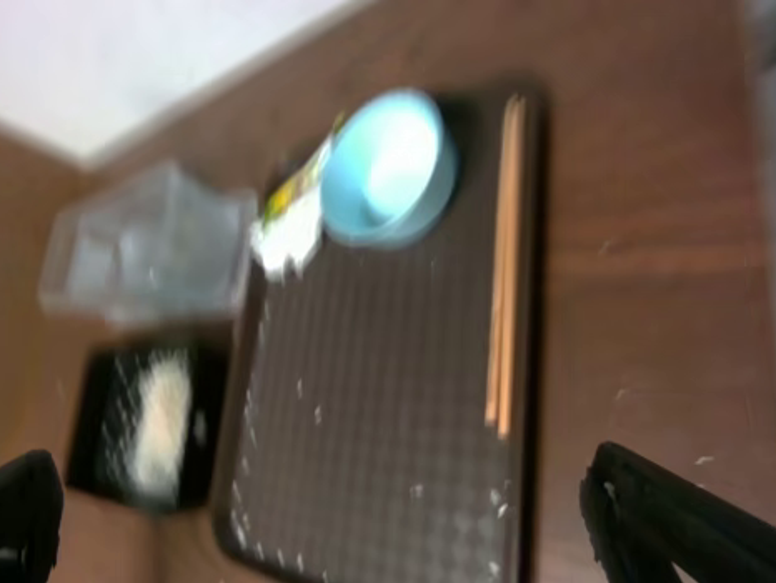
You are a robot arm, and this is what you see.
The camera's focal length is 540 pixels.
(1) how much further does the gripper need to advance to be level with the light blue bowl @ (393, 159)
I need it in m.
Solution: 0.401 metres
(2) Does reaching the light blue bowl @ (393, 159) mean moving the hand left or right?
Solution: Right
